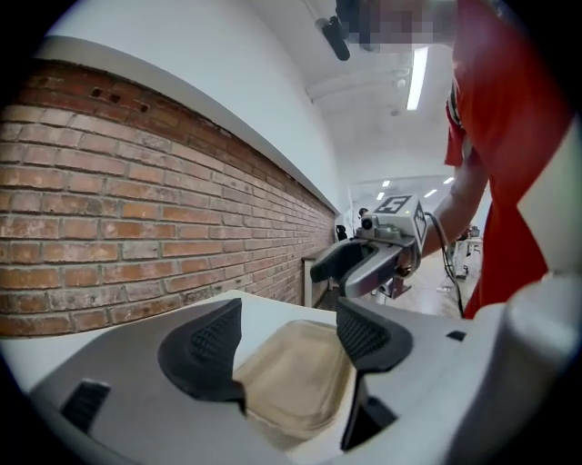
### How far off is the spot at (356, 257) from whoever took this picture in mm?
213 millimeters

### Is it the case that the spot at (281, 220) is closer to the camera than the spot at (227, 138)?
No

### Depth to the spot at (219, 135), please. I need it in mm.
526 millimeters

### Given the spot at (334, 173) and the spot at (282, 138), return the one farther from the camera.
The spot at (334, 173)

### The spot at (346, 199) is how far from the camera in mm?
2981 millimeters

